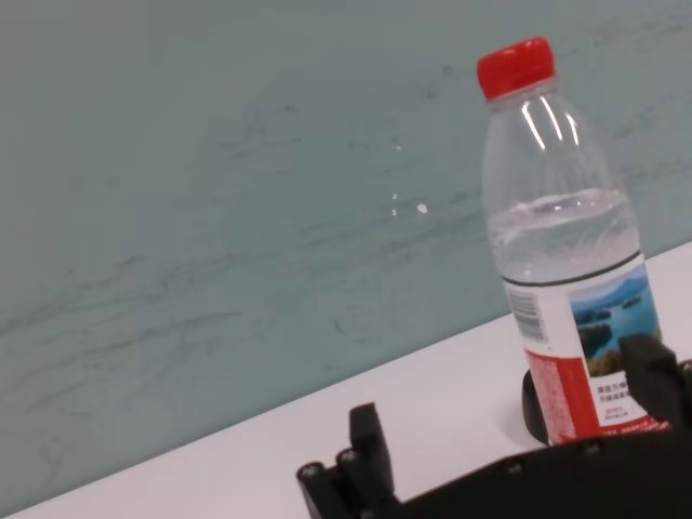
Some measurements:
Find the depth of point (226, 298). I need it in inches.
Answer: ~21.5 in
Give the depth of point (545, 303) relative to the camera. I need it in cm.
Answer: ~28.8 cm
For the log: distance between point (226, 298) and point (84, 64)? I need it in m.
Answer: ~0.209 m
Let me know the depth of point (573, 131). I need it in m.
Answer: ~0.282 m
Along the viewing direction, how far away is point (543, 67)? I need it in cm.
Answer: ~27.7 cm
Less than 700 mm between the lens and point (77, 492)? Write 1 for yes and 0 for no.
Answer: 1
